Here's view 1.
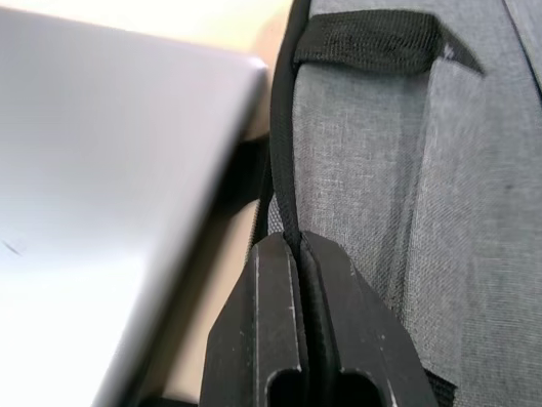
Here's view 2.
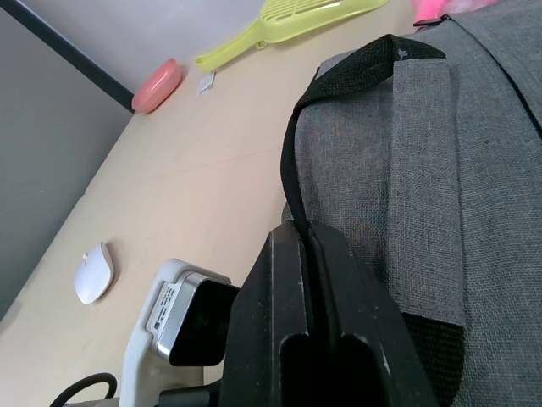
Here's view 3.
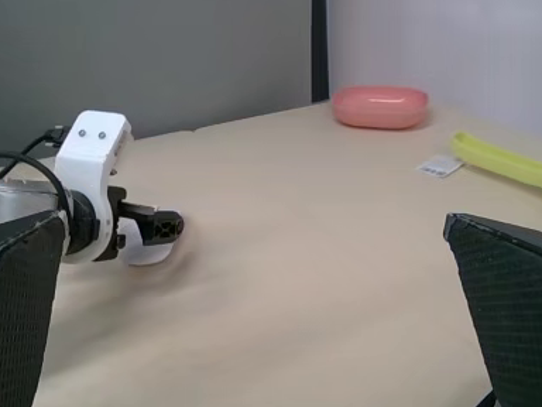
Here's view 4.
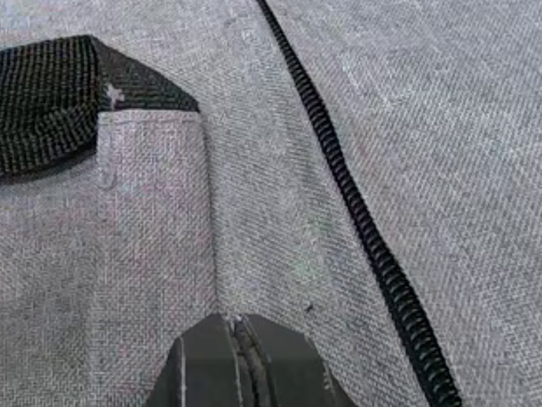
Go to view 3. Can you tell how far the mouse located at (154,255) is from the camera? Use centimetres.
51.2 cm
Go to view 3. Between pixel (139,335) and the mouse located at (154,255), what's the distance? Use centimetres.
11.0 cm
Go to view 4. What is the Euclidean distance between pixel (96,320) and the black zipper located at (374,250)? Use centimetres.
4.3 cm
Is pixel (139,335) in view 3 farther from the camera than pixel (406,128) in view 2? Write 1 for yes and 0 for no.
1
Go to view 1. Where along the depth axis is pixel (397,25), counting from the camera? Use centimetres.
13.0 cm
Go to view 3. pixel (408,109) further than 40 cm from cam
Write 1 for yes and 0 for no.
1
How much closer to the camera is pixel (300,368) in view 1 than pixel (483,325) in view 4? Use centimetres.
3.8 cm
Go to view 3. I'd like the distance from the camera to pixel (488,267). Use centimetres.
9.5 cm
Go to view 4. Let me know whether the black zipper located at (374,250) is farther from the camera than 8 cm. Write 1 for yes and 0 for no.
1
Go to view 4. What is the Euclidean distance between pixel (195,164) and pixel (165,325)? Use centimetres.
3.3 cm
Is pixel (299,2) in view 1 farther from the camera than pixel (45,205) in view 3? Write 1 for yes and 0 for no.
0
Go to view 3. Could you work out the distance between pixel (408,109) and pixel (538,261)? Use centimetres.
79.0 cm
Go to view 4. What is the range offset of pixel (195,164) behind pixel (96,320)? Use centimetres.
2.1 cm
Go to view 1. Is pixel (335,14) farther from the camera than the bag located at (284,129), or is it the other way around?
pixel (335,14)
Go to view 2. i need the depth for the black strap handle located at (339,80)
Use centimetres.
13.9 cm
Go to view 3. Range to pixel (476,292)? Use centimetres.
10.0 cm
